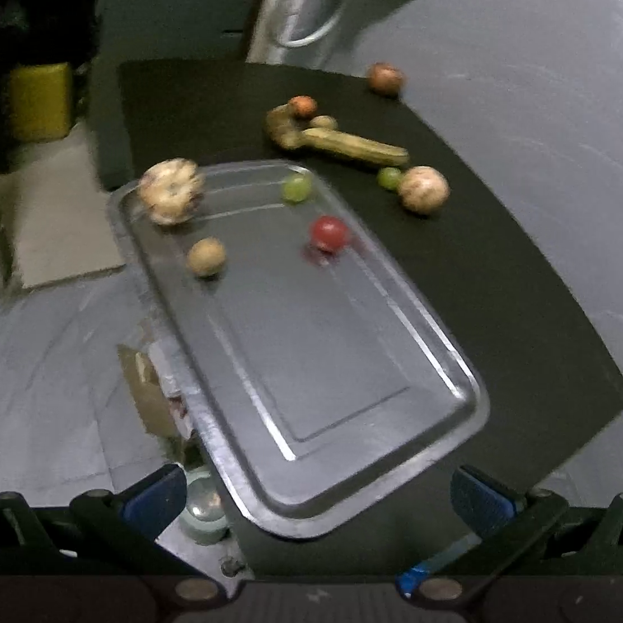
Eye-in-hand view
Q1. What is the depth value of the green fruit at x=387, y=178? Use metres. Number only.
A1. 0.417

Q2. the small tan round fruit at x=207, y=256, width
Use metres. Number only.
A2. 0.028

Q3. How much distance separates the camera from the metal tray? Use metres. Number only.
A3. 0.281

Q4. Quick check: how far is the small tan round fruit at x=207, y=256 from the metal tray at x=322, y=382? Use metres. Number only.
A4. 0.118

